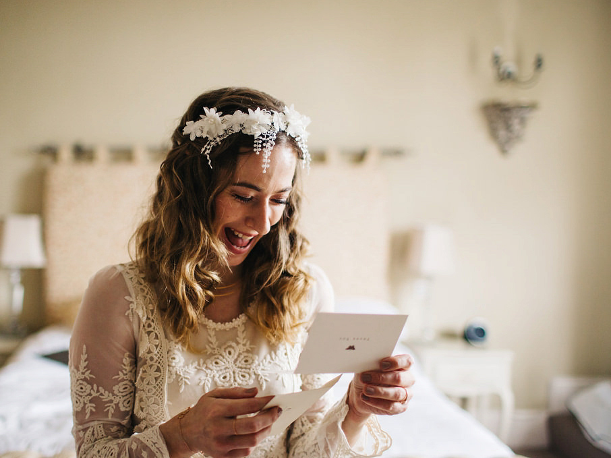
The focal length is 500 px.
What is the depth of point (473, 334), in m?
2.941
